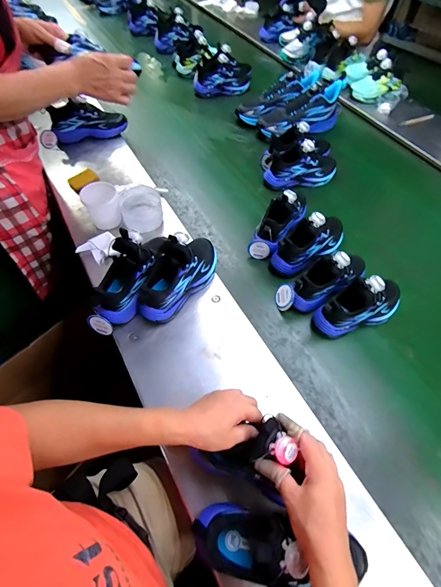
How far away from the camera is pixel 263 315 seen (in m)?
0.62

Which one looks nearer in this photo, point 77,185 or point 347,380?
point 347,380

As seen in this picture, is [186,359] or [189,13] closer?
[186,359]

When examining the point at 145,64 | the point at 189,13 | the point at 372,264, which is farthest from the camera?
the point at 189,13

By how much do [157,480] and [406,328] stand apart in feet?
1.80

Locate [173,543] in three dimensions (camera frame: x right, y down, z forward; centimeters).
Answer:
(-7.0, 36.7, 44.7)

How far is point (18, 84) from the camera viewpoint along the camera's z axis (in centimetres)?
52.9

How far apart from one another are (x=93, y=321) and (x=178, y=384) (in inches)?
7.54

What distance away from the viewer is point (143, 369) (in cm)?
54.1

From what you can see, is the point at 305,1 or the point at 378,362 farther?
the point at 305,1

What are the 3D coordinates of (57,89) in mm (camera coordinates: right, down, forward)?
(-318, -398, 595)

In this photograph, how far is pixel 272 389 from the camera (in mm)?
524

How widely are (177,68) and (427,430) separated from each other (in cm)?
140.1

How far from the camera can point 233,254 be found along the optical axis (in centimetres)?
71.3

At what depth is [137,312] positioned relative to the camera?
22.81 inches

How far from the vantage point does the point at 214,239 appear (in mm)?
730

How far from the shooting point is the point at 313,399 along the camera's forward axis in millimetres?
530

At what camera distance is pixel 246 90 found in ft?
3.79

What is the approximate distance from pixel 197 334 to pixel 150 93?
1.02 meters

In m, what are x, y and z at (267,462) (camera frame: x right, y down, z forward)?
(0.057, 0.207, 0.372)

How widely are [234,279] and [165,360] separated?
0.779ft

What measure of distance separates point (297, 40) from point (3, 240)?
1.32 m

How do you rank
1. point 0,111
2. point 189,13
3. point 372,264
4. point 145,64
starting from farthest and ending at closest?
1. point 189,13
2. point 145,64
3. point 372,264
4. point 0,111
